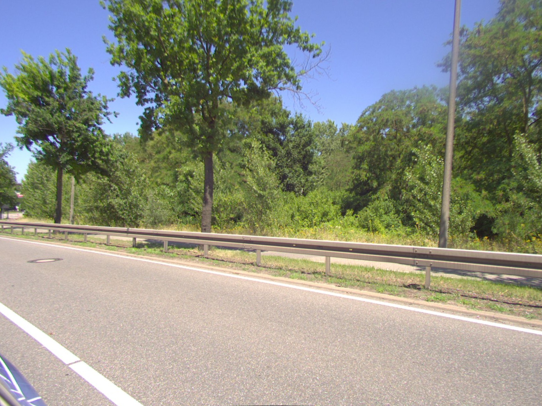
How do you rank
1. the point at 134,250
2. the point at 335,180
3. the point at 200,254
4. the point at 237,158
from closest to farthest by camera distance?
the point at 200,254 < the point at 134,250 < the point at 237,158 < the point at 335,180

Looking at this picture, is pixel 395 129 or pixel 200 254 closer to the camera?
pixel 200 254

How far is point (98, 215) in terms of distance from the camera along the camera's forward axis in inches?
1019

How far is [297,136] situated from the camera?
29673 mm

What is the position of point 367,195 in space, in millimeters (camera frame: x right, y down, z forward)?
(7631, -574, 26738)

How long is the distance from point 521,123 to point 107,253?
72.8ft

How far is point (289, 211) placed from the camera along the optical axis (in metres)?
21.0

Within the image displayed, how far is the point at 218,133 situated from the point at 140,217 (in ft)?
58.5

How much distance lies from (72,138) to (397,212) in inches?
743

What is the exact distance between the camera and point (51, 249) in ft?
42.3

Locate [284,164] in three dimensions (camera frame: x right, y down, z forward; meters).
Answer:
(1.09, -2.97, 26.88)

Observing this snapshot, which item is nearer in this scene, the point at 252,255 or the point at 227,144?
the point at 252,255

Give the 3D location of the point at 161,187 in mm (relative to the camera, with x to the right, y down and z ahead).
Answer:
(-9159, -1258, 28372)

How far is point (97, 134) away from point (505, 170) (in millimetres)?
19996

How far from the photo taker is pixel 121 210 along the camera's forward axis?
24.7 metres

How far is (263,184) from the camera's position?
59.1 ft

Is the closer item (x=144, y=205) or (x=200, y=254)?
(x=200, y=254)

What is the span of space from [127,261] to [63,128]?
11.0 m

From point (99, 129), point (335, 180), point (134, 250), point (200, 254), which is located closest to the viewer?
point (200, 254)

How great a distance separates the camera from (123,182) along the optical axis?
81.7ft

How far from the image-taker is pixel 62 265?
8.91 meters

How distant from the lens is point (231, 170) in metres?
26.8

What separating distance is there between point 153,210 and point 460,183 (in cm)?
1880
